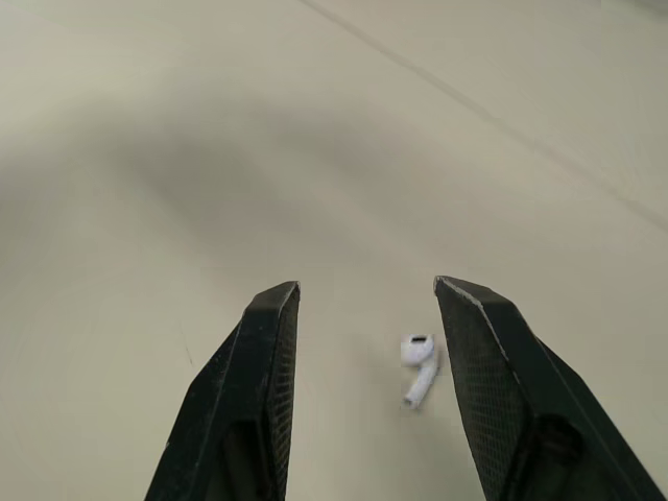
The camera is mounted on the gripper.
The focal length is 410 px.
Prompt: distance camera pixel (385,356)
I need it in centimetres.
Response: 14.3 centimetres.

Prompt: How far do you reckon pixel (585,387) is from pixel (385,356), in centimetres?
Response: 8.5 centimetres.

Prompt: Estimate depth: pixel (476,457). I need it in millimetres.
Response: 78 millimetres.

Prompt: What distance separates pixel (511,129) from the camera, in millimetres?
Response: 240 millimetres.

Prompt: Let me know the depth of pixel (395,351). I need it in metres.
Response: 0.146 metres.

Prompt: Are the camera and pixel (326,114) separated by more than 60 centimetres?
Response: No.

